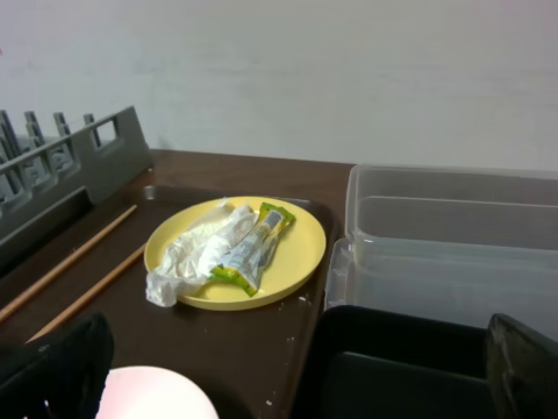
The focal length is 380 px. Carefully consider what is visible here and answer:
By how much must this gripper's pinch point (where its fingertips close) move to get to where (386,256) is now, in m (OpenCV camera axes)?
(0.070, -0.002, 0.159)

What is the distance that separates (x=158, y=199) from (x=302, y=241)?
229mm

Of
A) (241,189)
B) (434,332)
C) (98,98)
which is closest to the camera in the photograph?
(434,332)

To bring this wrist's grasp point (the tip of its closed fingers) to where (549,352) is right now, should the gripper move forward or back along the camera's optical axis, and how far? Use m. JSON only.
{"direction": "back", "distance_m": 0.026}

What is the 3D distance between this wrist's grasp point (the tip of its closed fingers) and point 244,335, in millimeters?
231

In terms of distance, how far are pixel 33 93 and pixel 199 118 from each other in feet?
1.101

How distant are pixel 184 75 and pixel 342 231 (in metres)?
0.380

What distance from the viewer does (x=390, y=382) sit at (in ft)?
0.886

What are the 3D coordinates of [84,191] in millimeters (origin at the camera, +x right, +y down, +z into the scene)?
(-251, -23, 495)

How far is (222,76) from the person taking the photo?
0.604 meters

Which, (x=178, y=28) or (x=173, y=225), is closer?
(x=173, y=225)

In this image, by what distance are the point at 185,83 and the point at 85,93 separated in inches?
7.94

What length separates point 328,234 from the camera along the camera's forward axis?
43.0cm

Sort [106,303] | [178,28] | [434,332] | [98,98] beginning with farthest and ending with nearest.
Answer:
[98,98], [178,28], [106,303], [434,332]

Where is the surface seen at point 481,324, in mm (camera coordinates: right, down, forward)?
(149, 84, 271)

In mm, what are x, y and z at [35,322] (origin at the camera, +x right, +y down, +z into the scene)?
(-211, 99, 334)

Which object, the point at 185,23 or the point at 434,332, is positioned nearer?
the point at 434,332

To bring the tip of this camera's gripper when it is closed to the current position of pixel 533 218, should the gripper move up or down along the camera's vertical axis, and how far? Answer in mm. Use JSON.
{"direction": "up", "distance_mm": 26}

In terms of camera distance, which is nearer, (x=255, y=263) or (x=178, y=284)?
(x=178, y=284)

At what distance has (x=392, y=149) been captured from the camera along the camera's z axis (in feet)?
1.919

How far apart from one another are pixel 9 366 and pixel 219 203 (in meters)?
0.395

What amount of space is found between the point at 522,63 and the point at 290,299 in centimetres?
44.1

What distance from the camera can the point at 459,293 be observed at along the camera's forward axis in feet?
0.854

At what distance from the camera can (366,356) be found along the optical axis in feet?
0.950

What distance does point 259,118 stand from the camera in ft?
2.033

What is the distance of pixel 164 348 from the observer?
0.999 feet

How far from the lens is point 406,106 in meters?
0.550
